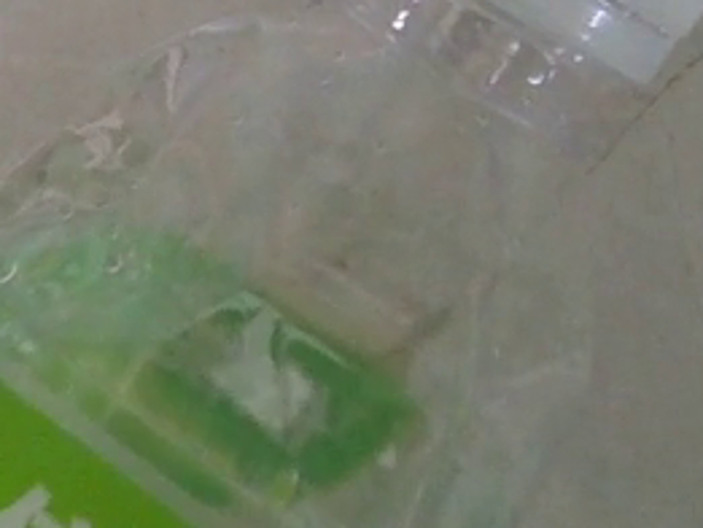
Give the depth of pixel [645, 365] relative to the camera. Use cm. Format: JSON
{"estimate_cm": 13.0}

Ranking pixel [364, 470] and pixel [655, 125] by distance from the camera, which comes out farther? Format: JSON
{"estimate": "pixel [655, 125]"}

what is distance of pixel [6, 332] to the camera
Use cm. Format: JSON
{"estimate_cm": 9.0}

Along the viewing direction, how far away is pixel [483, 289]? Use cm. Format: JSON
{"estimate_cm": 13.2}

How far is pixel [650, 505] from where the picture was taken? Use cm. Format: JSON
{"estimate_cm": 13.3}

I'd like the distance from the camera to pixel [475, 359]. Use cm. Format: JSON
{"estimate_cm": 13.4}

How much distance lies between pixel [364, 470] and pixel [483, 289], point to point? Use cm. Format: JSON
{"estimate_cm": 4.5}

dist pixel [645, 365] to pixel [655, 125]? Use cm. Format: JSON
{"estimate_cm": 2.8}

